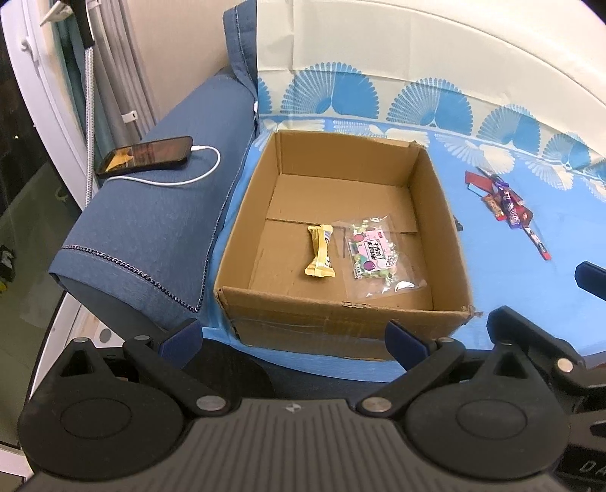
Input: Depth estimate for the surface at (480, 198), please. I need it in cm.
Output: Close to 53 centimeters.
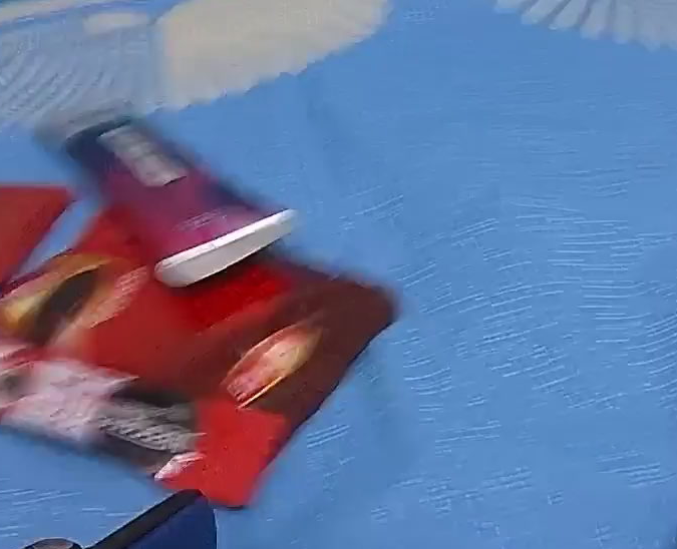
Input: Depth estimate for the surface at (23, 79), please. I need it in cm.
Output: Close to 36 centimeters.
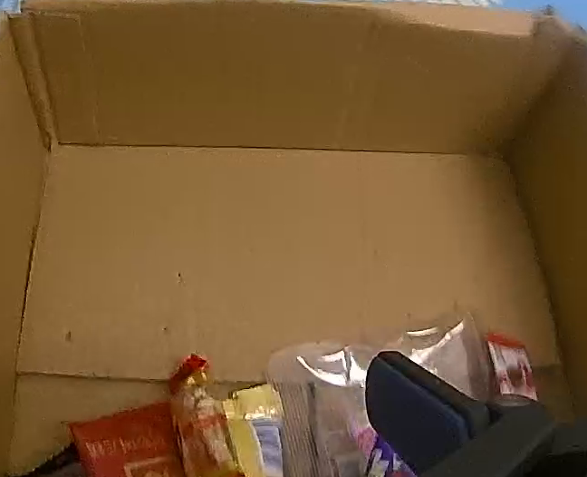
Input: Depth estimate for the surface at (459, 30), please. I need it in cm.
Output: Close to 29 centimeters.
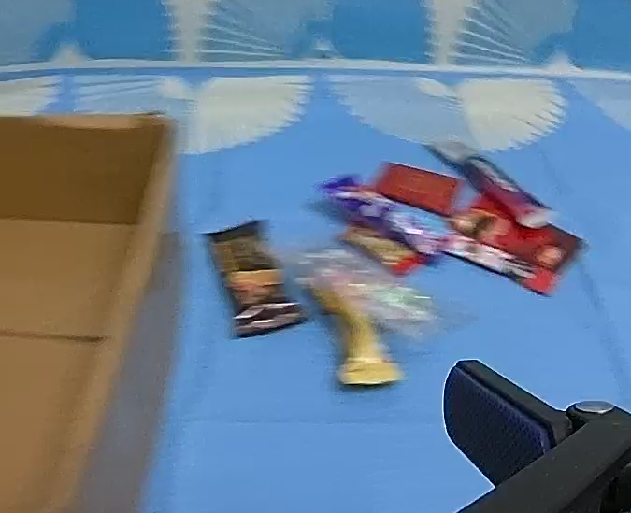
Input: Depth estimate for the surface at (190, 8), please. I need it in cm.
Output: Close to 73 centimeters.
